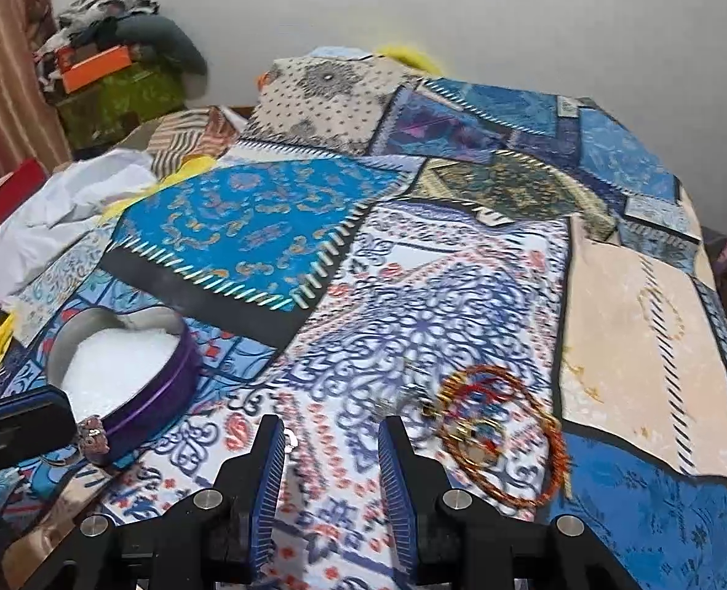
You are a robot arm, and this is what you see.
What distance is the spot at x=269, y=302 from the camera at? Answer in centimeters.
Depth: 25.8 centimeters.
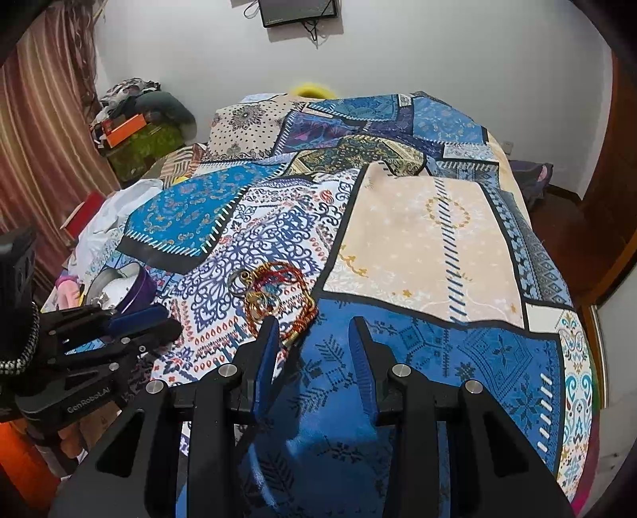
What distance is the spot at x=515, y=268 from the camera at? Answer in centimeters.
Depth: 16.8 centimeters.
